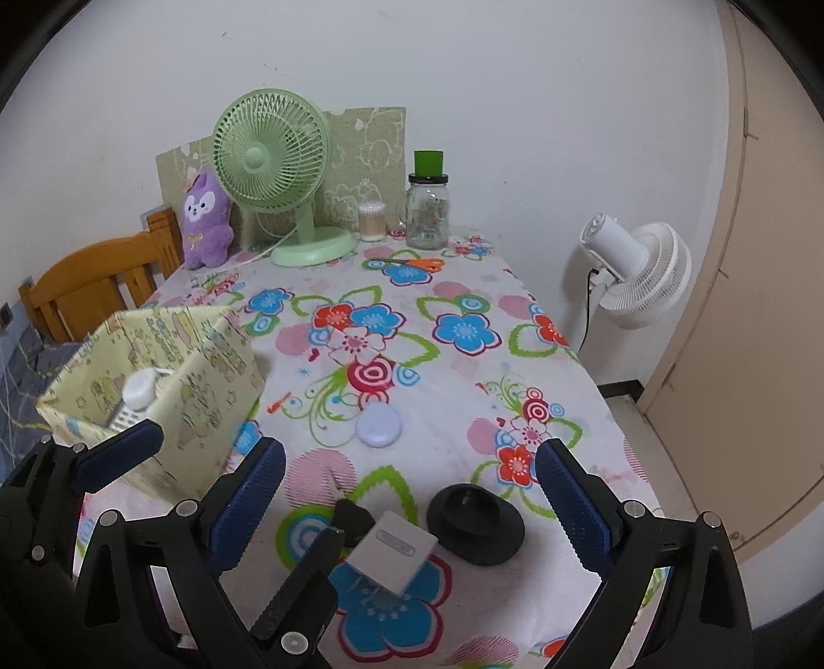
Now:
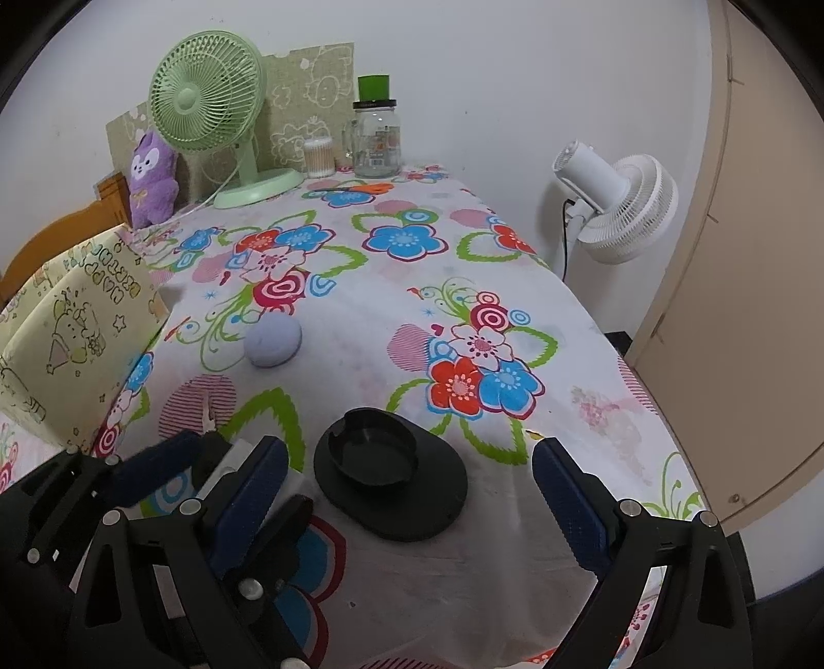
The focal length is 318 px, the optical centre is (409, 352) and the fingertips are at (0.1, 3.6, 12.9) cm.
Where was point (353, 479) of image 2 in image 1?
[461, 531]
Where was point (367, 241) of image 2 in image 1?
[435, 330]
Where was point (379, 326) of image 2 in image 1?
[459, 418]
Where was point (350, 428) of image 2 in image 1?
[453, 497]
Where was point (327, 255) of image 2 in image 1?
[404, 343]
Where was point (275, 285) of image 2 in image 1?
[365, 370]
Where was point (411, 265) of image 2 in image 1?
[475, 359]
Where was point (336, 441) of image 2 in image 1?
[445, 506]
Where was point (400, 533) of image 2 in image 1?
[484, 561]
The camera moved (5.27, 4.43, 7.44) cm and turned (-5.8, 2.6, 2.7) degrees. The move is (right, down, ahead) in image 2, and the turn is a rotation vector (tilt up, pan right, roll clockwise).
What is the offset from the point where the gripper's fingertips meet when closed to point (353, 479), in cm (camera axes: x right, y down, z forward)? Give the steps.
Same point in image 1: (461, 531)
Lens distortion: too large to triangulate
Depth ≈ 11.9 cm
Right of the camera ≈ -2.2 cm
Down from the camera ≈ 5.1 cm
Offset = (right, down, depth) - fingertips = (-2.2, 5.1, 11.9) - (0.1, 3.6, 12.9) = (-2.3, 1.5, -1.0) cm
Between the fingers? maybe
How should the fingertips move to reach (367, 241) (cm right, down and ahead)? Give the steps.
Same point in image 1: (435, 330)
Lens distortion: too large to triangulate
Depth ≈ 29.5 cm
Right of the camera ≈ -4.0 cm
Down from the camera ≈ -10.9 cm
Offset = (right, down, depth) - fingertips = (-4.0, -10.9, 29.5) - (0.1, 3.6, 12.9) = (-4.1, -14.5, 16.6) cm
Between the fingers? no
